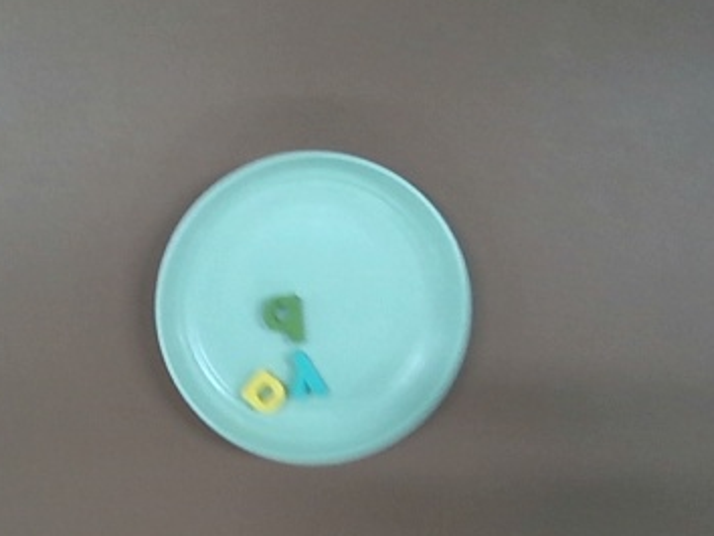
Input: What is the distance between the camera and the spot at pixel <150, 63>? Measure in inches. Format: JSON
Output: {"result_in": 19.7}
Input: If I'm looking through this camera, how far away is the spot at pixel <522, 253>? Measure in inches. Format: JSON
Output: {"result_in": 21.1}
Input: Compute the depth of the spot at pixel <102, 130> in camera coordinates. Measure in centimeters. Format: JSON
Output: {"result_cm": 49.9}
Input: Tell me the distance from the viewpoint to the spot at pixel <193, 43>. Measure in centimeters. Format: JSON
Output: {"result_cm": 50.3}
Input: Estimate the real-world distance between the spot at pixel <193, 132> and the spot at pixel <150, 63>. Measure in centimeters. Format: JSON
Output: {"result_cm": 5.0}
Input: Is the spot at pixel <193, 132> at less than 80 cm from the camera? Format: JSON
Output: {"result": true}
